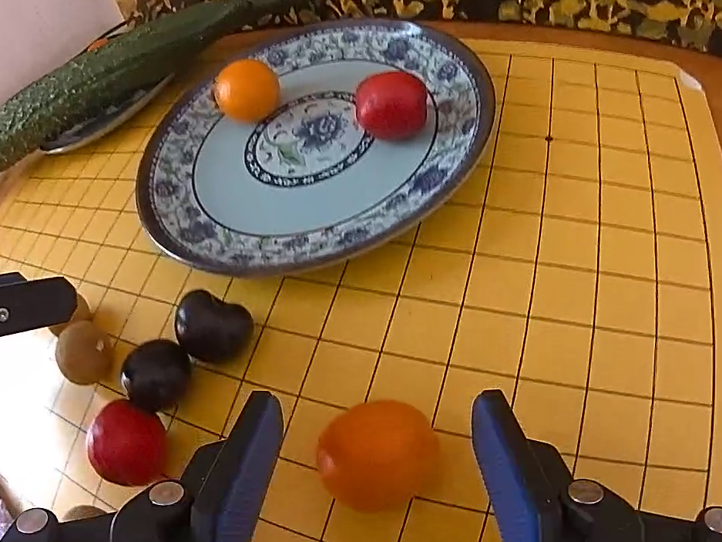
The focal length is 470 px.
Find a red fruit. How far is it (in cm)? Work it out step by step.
Pixel: (393, 101)
Opposite edges: (355, 105), (427, 105)
Size in the image = 427 - 355 = 72 px
Actual size ≈ 3.0 cm
Distance from the camera = focal length · actual size / size in the image = 470 · 3.0 / 72 = 19.6 cm
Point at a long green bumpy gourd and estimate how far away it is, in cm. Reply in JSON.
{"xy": [166, 45], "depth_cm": 24.4}
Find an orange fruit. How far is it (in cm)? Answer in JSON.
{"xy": [380, 449], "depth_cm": 11.9}
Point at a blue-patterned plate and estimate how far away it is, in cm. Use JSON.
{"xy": [290, 191], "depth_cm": 20.3}
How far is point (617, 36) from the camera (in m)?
0.239
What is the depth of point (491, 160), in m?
0.198
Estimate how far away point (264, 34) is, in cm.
30.9
